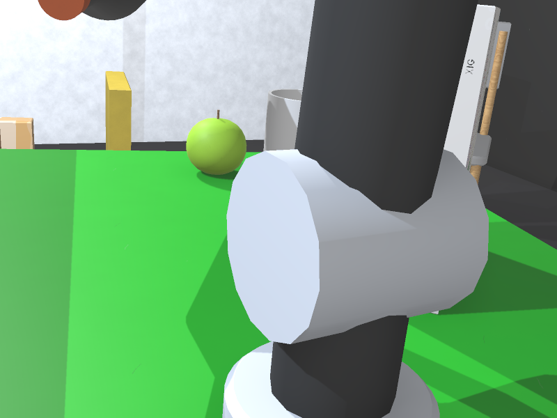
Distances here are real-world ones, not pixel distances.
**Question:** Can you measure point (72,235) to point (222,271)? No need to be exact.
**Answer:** 137 mm

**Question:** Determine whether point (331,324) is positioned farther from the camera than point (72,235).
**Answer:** no

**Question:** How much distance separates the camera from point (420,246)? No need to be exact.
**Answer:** 236 mm

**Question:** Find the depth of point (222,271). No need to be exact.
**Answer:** 480 mm

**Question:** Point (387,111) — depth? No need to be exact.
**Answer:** 216 mm

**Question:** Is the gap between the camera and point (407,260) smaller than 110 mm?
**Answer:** no

